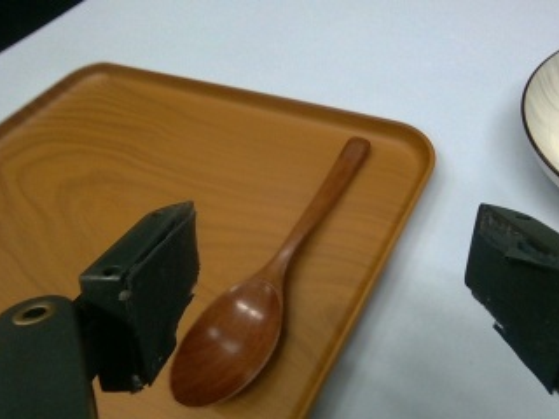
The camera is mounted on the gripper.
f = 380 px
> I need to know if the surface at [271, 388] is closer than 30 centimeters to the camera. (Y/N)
Y
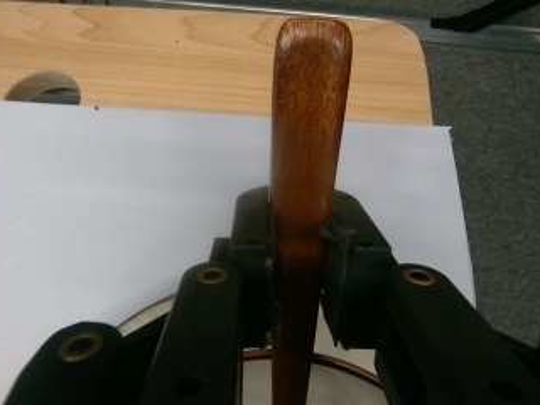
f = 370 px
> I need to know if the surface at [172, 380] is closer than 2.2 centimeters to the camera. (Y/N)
N
